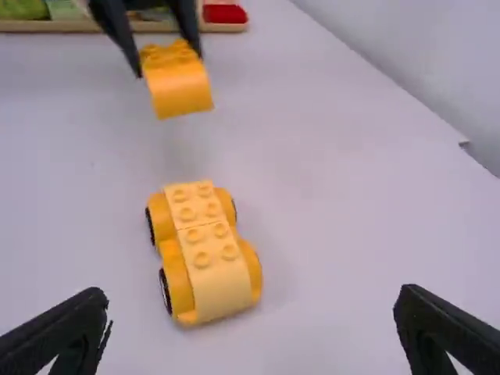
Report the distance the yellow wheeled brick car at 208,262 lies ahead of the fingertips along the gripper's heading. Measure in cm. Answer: 7 cm
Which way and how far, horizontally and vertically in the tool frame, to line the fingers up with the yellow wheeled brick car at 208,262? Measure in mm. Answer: 25 mm left and 41 mm down
